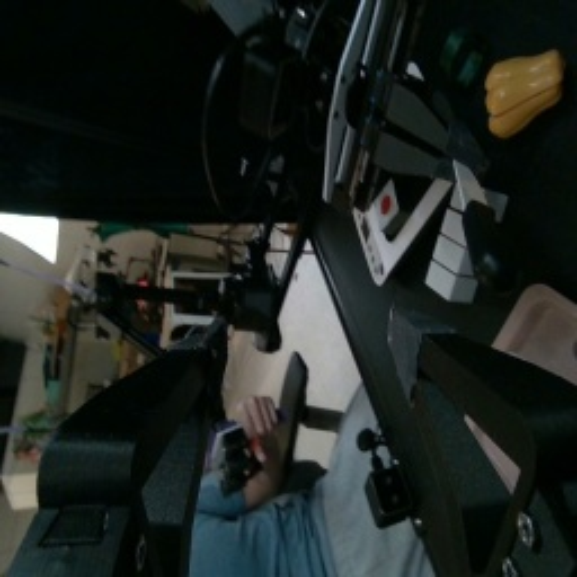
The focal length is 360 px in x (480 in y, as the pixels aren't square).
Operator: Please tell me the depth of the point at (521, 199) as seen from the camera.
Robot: ~0.339 meters
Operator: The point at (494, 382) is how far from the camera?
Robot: ~0.087 meters
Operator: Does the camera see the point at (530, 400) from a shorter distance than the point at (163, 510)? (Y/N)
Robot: Y
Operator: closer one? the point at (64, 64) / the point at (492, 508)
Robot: the point at (492, 508)
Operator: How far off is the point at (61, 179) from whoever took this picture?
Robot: ~0.692 meters
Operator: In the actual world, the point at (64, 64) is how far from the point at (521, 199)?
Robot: ~0.732 meters
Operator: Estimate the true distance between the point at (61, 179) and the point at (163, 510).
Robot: ~0.750 meters
